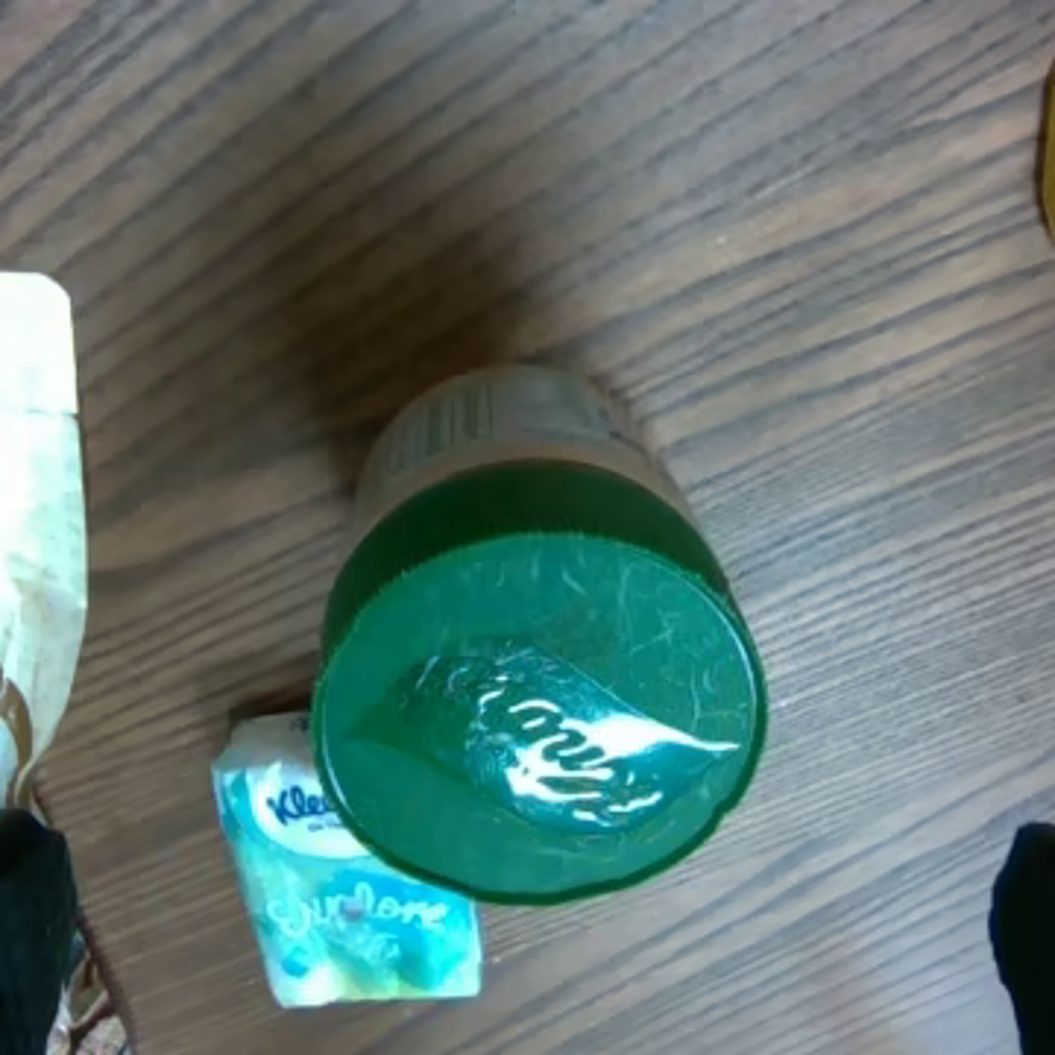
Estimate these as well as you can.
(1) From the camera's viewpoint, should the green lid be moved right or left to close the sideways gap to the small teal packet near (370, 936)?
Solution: left
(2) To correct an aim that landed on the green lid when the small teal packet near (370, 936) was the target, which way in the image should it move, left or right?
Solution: left
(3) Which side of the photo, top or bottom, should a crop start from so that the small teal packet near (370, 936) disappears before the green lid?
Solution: bottom
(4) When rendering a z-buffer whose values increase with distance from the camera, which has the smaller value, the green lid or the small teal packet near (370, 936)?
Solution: the green lid
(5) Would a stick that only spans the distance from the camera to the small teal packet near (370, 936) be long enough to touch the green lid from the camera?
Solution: yes
